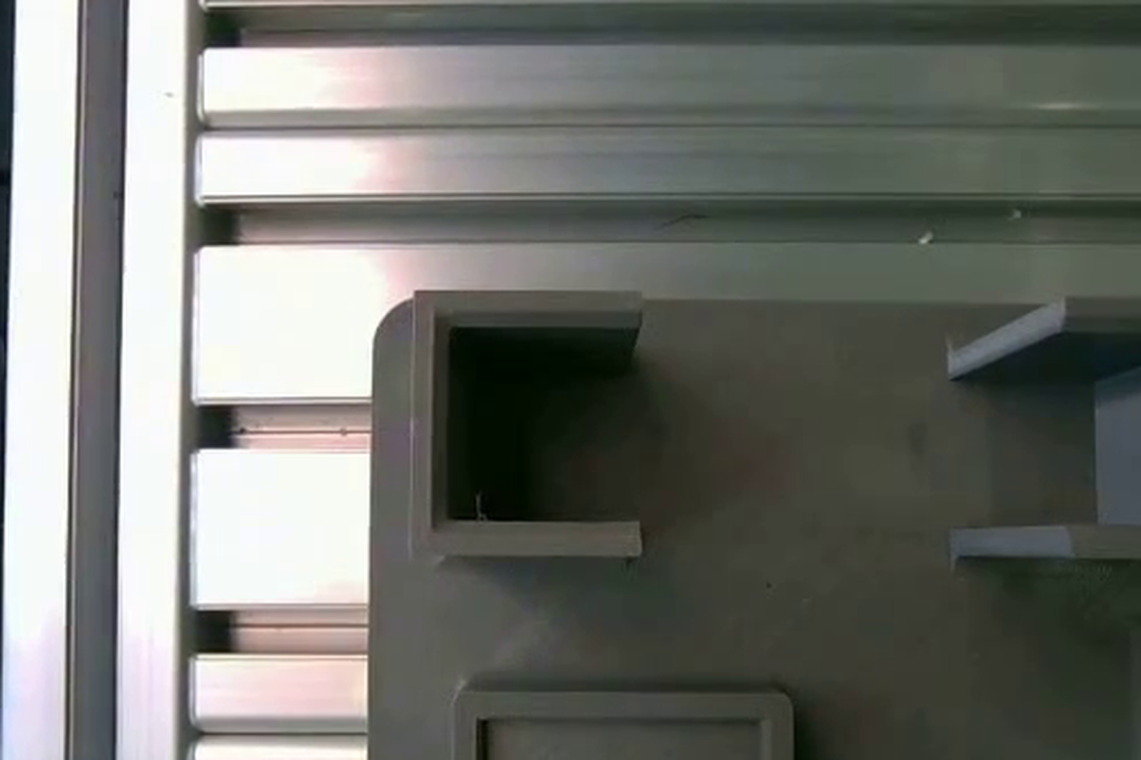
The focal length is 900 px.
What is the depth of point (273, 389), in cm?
17.5
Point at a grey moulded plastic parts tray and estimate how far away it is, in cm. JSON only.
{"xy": [790, 445], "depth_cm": 16.6}
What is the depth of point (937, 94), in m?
0.176
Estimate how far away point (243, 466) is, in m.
0.174
